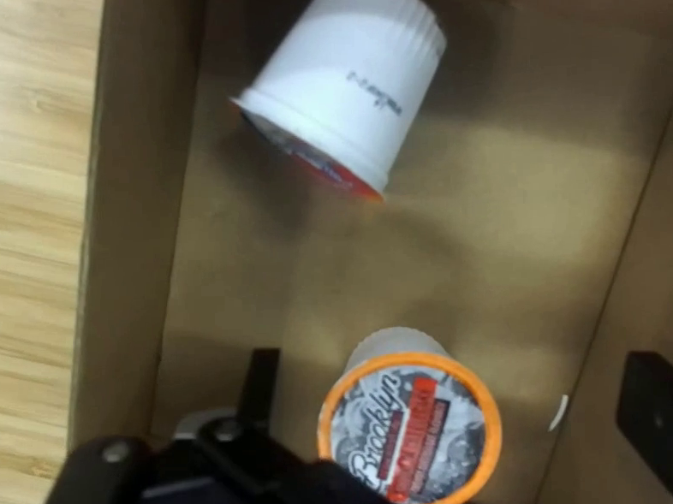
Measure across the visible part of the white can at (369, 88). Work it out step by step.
True size ~ 3.7 cm
Edges: (292, 28), (412, 122)
Size in the image = sqrt((412 - 292)**2 + (122 - 28)**2) = 152 px
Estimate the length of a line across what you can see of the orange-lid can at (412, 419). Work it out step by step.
True size ~ 5.0 cm
Edges: (343, 375), (492, 471)
Size in the image = sqrt((492 - 343)**2 + (471 - 375)**2) = 177 px
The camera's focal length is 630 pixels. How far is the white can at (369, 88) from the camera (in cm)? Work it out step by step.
Depth = focal length * true size / size in the image = 630 * 3.7 / 152 = 15.3 cm
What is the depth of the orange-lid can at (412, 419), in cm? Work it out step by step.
Depth = focal length * true size / size in the image = 630 * 5.0 / 177 = 17.8 cm
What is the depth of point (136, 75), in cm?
14.7
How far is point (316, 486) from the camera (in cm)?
9.2
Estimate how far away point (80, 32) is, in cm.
19.0
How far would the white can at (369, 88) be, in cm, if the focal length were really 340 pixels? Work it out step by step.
Depth = focal length * true size / size in the image = 340 * 3.7 / 152 = 8.3 cm
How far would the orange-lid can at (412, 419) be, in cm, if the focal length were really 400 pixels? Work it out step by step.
Depth = focal length * true size / size in the image = 400 * 5.0 / 177 = 11.3 cm
